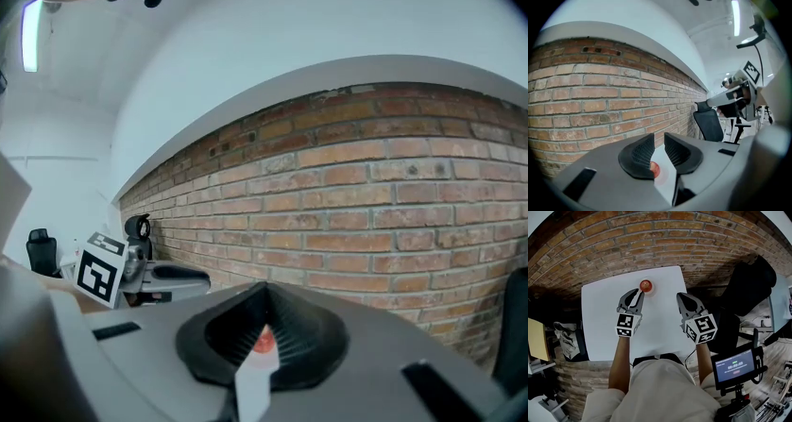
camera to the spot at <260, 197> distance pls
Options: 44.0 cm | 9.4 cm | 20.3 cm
44.0 cm
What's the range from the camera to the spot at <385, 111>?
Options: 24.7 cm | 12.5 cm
24.7 cm
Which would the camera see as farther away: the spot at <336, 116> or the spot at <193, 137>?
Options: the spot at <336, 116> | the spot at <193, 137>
the spot at <193, 137>
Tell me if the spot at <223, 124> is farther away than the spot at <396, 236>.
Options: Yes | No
Yes
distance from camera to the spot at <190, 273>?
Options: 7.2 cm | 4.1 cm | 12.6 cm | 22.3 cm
22.3 cm
